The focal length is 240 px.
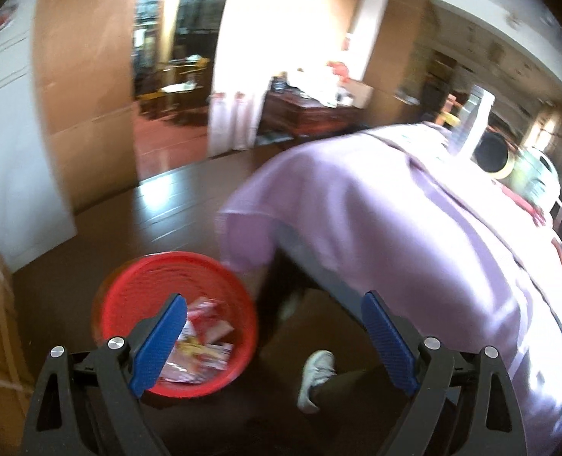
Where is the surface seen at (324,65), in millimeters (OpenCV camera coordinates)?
(455, -1659, 1948)

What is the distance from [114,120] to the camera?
3.253 feet

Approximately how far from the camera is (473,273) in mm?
156

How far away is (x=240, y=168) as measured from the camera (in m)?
1.620

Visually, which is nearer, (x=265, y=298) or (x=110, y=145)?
(x=265, y=298)

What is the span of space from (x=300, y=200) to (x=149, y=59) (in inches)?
143.19

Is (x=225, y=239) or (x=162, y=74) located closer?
(x=225, y=239)

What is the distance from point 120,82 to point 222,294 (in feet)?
4.271

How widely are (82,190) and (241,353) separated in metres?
1.442

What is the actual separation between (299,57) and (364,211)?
2.122 m

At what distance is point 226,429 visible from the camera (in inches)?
21.24

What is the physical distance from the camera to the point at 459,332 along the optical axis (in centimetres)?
14.3

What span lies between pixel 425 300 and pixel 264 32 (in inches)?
71.71

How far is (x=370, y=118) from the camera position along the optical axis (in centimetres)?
220.8

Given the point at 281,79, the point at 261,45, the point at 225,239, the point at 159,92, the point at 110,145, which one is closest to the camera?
the point at 225,239

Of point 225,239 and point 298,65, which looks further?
point 298,65

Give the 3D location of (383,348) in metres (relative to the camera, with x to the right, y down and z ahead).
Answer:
(0.043, 0.050, 0.082)

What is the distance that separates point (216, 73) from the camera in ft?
4.316

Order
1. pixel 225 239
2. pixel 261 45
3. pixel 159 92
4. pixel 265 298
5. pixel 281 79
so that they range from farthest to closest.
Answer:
pixel 159 92
pixel 281 79
pixel 261 45
pixel 265 298
pixel 225 239

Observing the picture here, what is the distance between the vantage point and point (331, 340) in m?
0.862

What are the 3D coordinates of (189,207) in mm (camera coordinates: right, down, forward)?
(-514, -119, 1248)

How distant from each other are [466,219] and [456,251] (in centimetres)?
6.4

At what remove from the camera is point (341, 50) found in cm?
194.8
